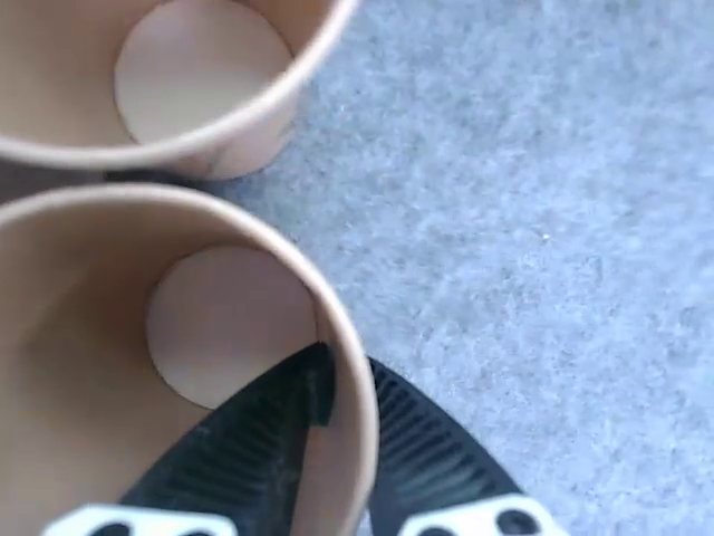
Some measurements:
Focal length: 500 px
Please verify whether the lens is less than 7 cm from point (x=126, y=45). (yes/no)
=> No
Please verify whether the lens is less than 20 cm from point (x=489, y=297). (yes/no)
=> Yes
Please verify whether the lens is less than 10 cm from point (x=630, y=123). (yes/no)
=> No
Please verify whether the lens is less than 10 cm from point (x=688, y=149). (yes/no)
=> No
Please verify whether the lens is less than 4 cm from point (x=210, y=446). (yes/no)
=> No
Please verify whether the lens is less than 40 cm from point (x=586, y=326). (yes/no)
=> Yes
